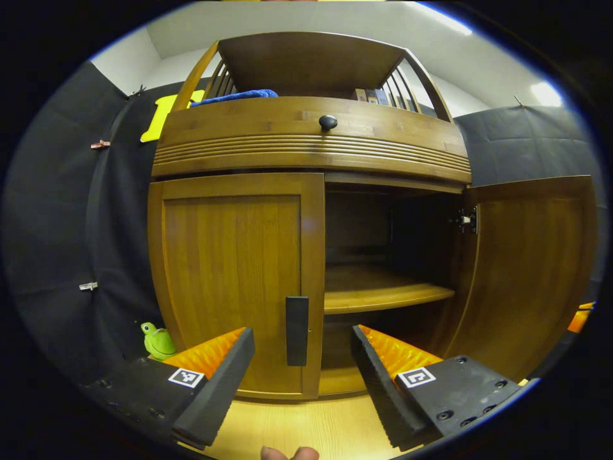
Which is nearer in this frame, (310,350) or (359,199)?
(310,350)

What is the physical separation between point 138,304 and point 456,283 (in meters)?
1.142

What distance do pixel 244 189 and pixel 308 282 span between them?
0.176 metres

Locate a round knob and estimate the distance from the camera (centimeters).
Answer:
(327, 122), 25.7 centimeters

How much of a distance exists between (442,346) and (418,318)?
0.411 feet

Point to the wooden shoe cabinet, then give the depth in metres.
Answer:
(310, 147), 0.273 metres

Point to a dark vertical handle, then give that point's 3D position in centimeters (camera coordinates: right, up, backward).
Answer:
(297,330), at (-1.3, -16.3, -26.0)

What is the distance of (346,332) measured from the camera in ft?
2.027

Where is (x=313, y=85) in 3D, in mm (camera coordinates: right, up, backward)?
(35, 680, -648)

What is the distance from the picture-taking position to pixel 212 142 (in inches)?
10.43

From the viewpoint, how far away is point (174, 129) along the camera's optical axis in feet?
0.852

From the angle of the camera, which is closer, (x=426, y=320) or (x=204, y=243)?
(x=204, y=243)

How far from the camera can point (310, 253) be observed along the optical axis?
284 mm

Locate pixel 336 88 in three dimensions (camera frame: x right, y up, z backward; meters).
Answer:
(0.131, 0.676, -0.658)

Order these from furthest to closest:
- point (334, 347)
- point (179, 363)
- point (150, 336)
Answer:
1. point (334, 347)
2. point (150, 336)
3. point (179, 363)

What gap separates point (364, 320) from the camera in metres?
0.665

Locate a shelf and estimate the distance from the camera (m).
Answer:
(379, 291), 0.345 m

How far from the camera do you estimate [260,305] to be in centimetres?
28.7

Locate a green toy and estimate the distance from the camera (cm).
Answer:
[157, 340], 35.5 cm

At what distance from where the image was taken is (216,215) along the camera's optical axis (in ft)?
0.898

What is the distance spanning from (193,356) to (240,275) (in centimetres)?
19.8

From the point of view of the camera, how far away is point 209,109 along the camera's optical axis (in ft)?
0.875
